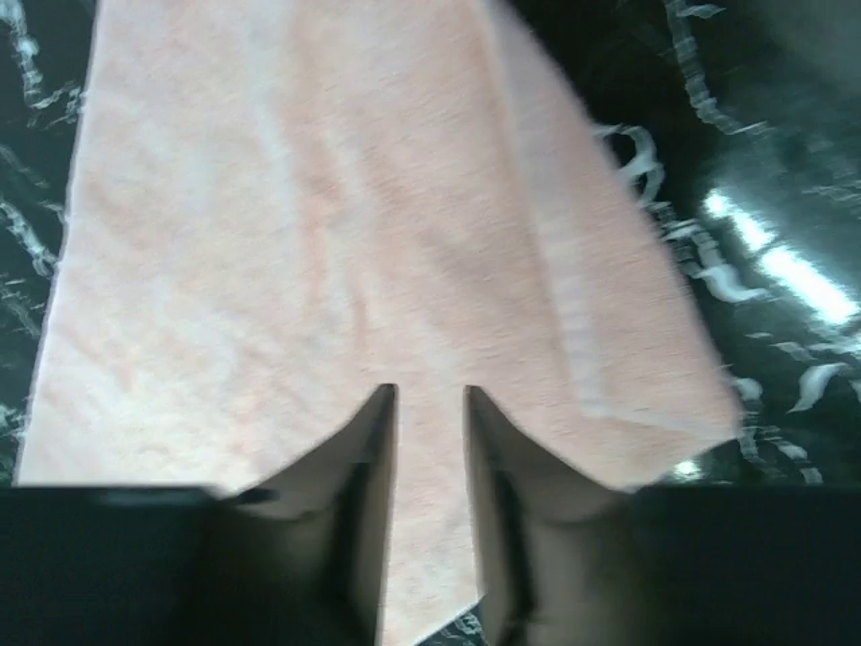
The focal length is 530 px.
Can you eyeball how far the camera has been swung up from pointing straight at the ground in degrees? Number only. 33
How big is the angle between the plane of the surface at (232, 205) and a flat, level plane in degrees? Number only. 0
